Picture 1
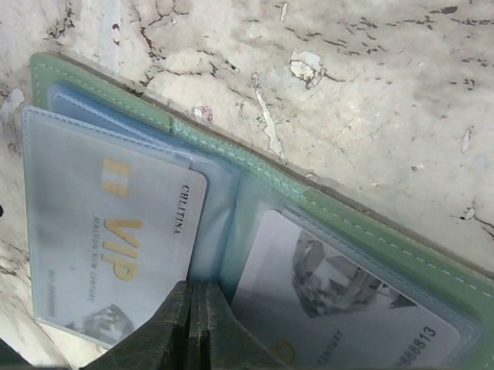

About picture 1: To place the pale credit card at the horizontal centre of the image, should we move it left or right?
right
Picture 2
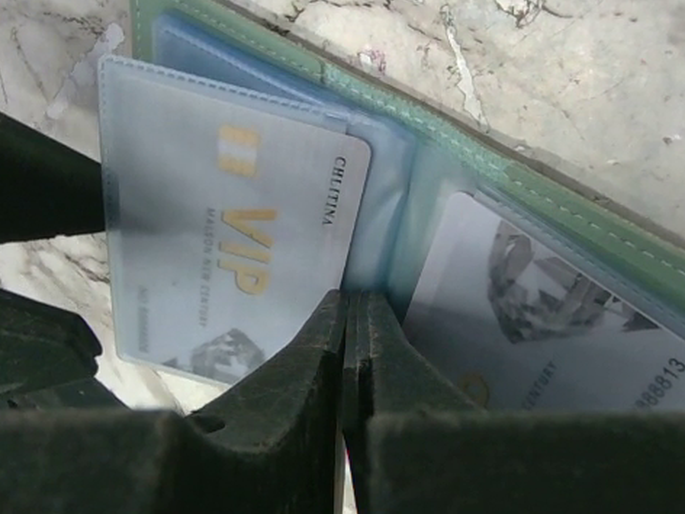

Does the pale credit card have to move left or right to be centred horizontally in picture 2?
right
